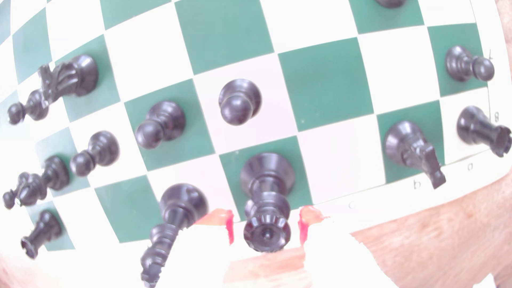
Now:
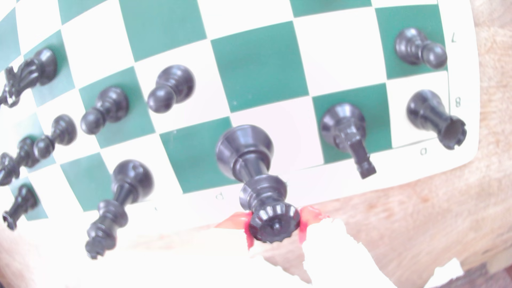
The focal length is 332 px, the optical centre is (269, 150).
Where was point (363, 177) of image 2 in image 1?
[435, 186]
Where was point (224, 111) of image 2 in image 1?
[291, 129]
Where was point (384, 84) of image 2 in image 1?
[438, 101]
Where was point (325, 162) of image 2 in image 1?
[386, 182]
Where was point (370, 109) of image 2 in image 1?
[426, 126]
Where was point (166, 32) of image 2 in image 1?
[231, 45]
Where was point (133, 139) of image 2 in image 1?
[187, 160]
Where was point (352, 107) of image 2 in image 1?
[412, 124]
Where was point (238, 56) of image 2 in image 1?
[306, 73]
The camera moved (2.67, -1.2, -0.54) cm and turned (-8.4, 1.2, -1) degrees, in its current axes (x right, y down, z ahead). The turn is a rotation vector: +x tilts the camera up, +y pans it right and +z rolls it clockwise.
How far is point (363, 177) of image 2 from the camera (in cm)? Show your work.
Same point in image 1: (435, 186)
Lens distortion: too large to triangulate
Estimated depth ≈ 12.2 cm
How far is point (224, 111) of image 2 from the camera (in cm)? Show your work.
Same point in image 1: (291, 129)
Lens distortion: small
Corrected for the turn = (291, 129) rotated by (8.4, -1.2, 1) degrees = (285, 80)
Parallax in x = 285 - 224 = 61 px
Pixels from centre = 285 - 269 = 16 px
Depth = (focal length * move right - pixels from centre * move ahead) / parallax = (332 * 2.67 - 16 * (-0.54)) / 61 = (886.44 - (-8.64)) / 61 = 895.08 / 61 = 14.7 cm
